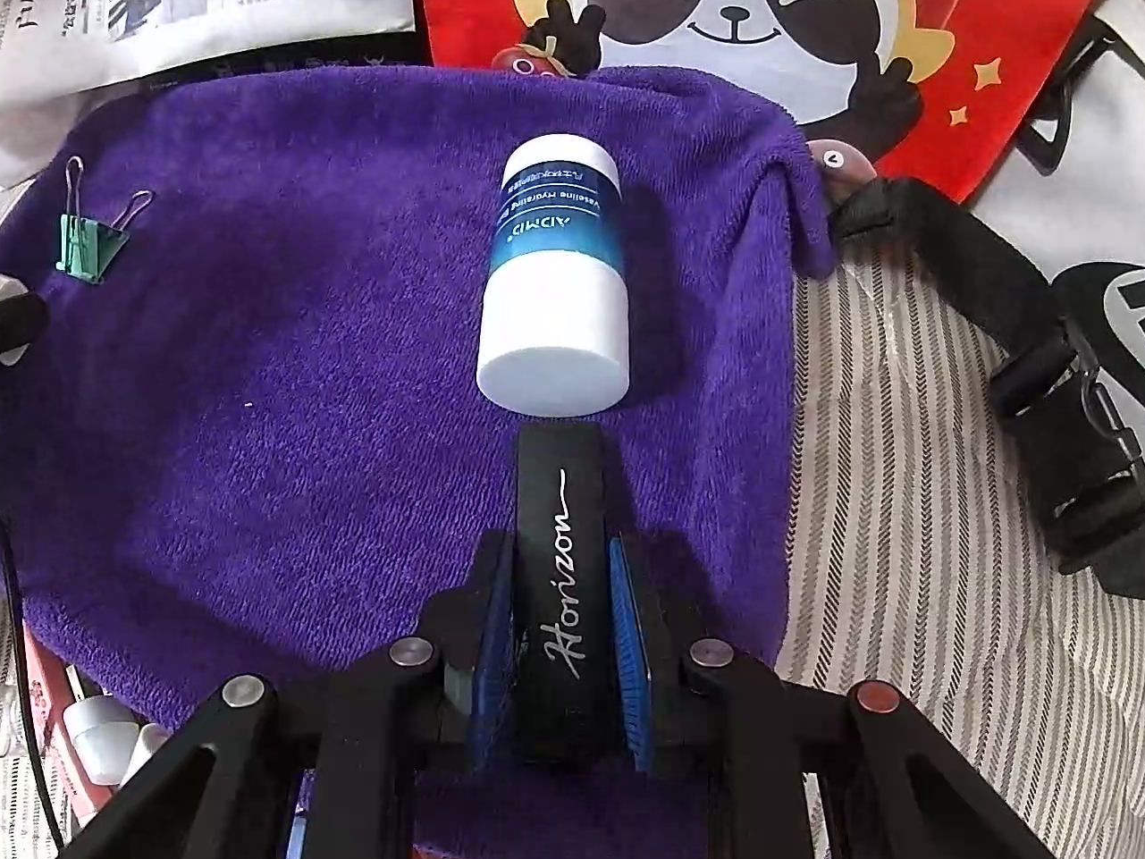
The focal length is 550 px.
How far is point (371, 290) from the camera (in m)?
0.16
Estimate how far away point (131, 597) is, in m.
0.12
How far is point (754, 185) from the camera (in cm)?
14.4
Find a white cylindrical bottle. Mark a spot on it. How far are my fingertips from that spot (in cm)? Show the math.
Where the fingertips would meet: pixel (566, 557), depth ≈ 12.9 cm
White cylindrical bottle: pixel (557, 300), depth ≈ 11.9 cm
Ahead = object depth - fingertip depth = 11.9 - 12.9 = -1.0 cm
Right of the fingertips ≈ -0.2 cm
Down from the fingertips ≈ -6.0 cm
Distance = √(ahead² + right² + down²) = √((-1.0)² + (-0.2)² + (-6.0)²) = 6.1 cm
